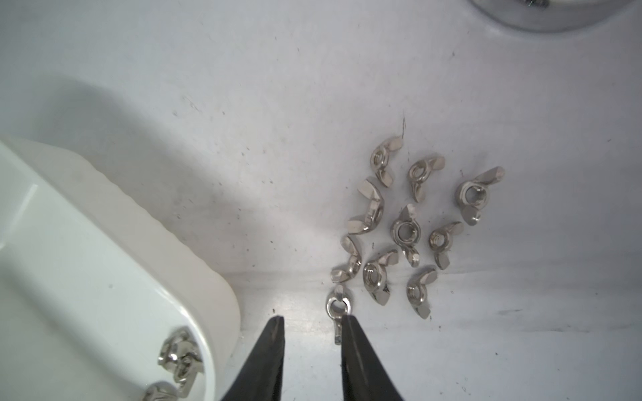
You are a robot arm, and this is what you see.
I'm checking: the box at <87, 260> further than 0.3 meters from the camera? Return a boolean.
False
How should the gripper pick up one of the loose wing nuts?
Close the fingertips gently on a single wing nut, taking care not to knock the others close by.
What's the distance from my viewpoint to the spot at pixel <483, 276>? (Unit: metres)
0.159 meters.
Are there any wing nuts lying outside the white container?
Yes, several wing nuts are lying on the pale surface.
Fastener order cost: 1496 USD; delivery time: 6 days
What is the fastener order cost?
1496 USD
How far is the spot at pixel <315, 71> away from the box at <87, 260>? (Unit: metres)
Looks like 0.231 meters.
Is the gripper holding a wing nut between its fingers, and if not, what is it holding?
No, nothing is held
the spot at pixel <276, 65> further than 0.3 meters from cam
Return a boolean.
False
